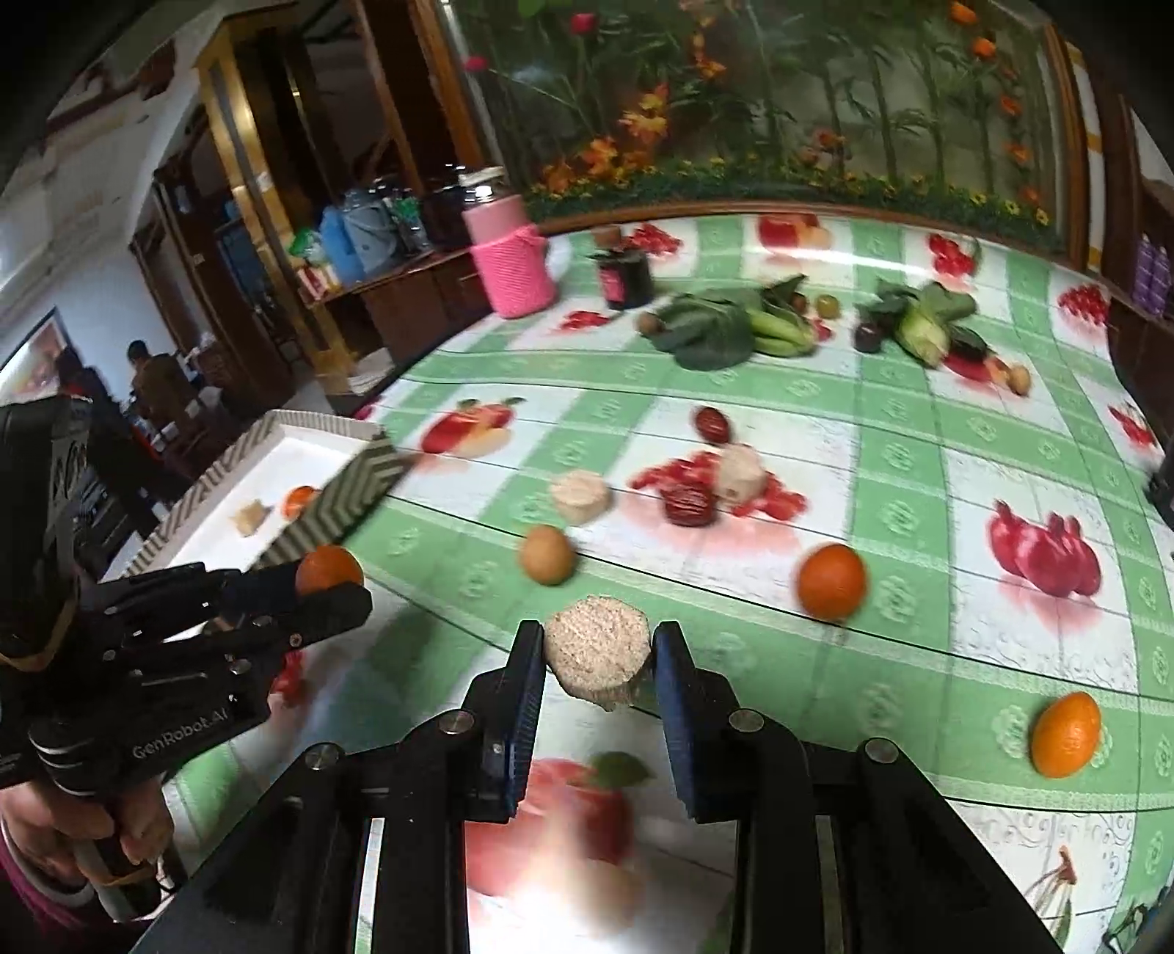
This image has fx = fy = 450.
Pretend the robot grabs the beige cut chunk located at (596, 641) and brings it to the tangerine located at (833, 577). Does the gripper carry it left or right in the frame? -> right
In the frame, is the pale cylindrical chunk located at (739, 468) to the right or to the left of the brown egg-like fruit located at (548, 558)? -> right
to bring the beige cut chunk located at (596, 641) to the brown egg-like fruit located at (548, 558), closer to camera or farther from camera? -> farther
